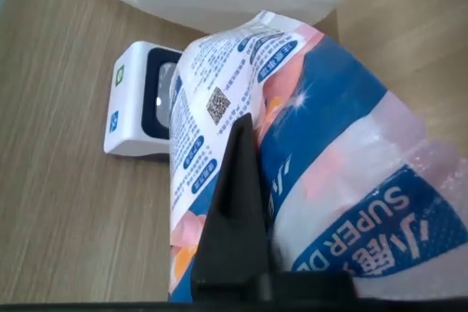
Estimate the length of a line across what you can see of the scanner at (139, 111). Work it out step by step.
Physical size ≈ 9.7 cm
Endpoints: (134, 156), (149, 43)
Apparent size = √((149 − 134)² + (156 − 43)²) = 114 px
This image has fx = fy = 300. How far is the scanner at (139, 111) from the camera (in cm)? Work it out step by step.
Distance = focal length × physical size ÷ apparent size = 300 × 9.7 ÷ 114 = 25.5 cm
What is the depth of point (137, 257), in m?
0.249
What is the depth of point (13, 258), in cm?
20.0
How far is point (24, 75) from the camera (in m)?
0.231
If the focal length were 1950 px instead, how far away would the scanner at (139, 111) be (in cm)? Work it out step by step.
Distance = focal length × physical size ÷ apparent size = 1950 × 9.7 ÷ 114 = 165.9 cm
